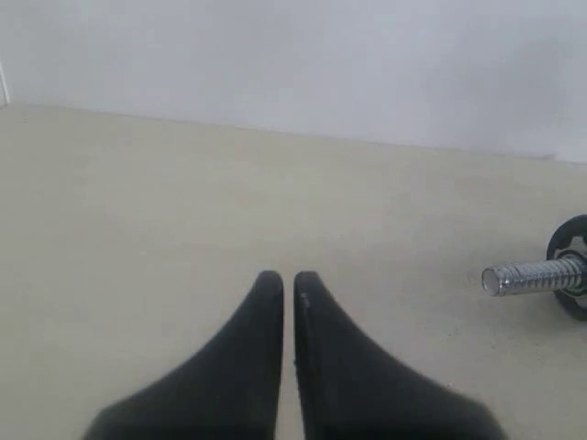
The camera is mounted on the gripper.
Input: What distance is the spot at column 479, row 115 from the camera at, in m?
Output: Approximately 0.664 m.
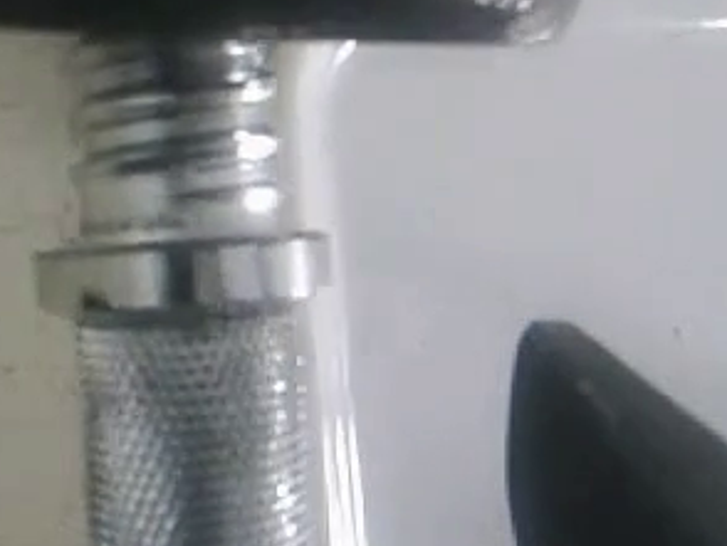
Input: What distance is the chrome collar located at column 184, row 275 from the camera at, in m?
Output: Approximately 0.110 m.
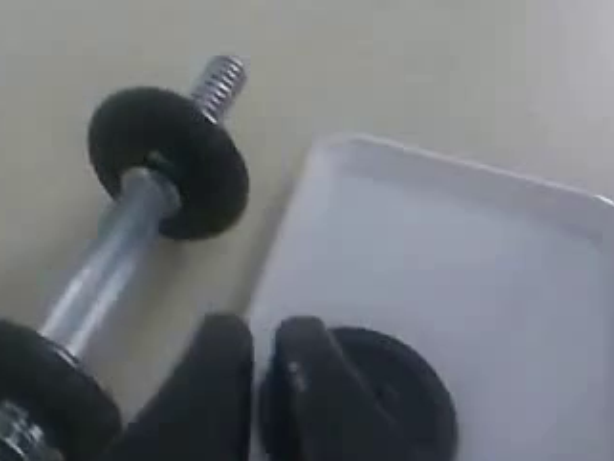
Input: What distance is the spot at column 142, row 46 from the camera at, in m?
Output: Approximately 0.661 m.
